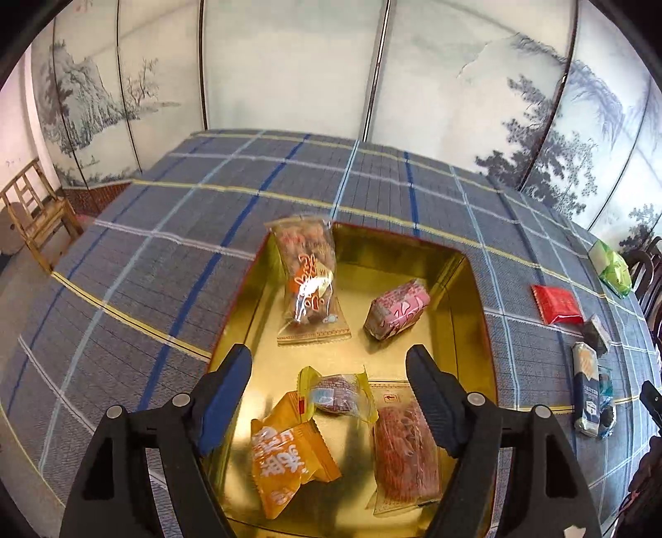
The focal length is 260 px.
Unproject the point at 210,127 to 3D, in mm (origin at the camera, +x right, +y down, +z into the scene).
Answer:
(-379, -490, 637)

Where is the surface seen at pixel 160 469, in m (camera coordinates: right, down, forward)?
(-0.122, 0.135, 0.114)

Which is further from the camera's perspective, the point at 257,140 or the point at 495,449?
the point at 257,140

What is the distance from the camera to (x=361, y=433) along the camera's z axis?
157mm

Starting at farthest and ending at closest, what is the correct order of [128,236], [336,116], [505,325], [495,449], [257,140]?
[336,116] → [257,140] → [128,236] → [505,325] → [495,449]

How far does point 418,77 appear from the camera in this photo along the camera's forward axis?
0.447 m

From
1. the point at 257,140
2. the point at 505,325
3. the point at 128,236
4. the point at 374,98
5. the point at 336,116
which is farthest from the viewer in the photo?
the point at 336,116

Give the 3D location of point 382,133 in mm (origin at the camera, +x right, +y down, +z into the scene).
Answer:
(144, -398, 594)

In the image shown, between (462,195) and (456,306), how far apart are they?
0.275 metres

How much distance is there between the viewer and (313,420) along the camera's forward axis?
0.153 metres

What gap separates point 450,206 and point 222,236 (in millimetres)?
331

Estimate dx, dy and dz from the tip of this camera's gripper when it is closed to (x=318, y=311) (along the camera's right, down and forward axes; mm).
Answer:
(-8, -13, 60)

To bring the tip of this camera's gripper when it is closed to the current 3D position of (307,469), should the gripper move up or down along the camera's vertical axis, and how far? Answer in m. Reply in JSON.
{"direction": "down", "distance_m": 0.068}

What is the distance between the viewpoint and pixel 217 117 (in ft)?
1.998

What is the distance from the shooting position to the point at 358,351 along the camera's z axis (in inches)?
7.80

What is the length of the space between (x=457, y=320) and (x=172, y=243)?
1.010 ft

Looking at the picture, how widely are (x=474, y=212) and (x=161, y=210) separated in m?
0.475

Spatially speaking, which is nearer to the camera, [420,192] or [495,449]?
[495,449]

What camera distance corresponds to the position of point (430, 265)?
0.762 feet

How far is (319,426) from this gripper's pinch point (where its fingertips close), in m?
0.072

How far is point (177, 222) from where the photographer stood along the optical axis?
0.271 meters

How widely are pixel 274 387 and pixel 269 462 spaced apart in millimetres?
67

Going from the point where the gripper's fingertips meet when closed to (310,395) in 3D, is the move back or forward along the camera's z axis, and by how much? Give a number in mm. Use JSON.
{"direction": "forward", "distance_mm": 19}

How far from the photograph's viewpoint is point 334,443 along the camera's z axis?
15.0 cm

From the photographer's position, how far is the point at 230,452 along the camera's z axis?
13.7 cm

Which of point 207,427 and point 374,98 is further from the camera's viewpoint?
point 374,98

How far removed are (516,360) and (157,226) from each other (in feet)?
1.452
